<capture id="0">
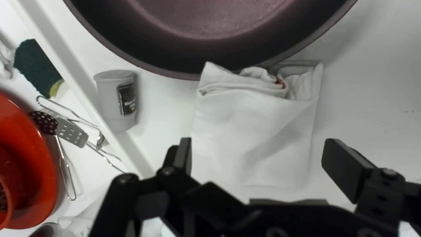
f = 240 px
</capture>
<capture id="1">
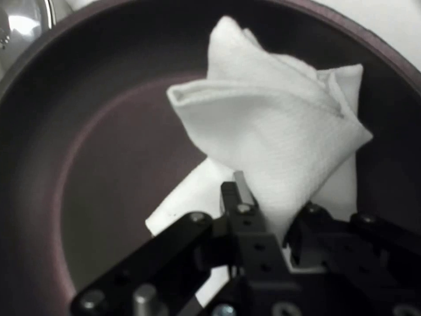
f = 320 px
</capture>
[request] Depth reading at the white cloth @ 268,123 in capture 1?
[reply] 14.0 cm.
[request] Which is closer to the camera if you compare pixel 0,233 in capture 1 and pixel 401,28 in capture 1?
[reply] Pixel 401,28 in capture 1.
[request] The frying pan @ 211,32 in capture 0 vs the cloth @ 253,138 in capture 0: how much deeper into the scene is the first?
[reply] 4.8 cm.
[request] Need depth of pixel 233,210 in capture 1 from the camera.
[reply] 12.4 cm.
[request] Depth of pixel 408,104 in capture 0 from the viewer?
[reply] 24.8 cm.
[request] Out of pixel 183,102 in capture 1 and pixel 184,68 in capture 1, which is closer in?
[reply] Pixel 183,102 in capture 1.
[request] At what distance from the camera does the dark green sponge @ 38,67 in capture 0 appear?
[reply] 31.5 cm.
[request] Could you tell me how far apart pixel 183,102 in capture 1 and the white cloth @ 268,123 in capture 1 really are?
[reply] 4.0 cm.
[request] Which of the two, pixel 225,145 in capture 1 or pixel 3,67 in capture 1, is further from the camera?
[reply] Pixel 3,67 in capture 1.
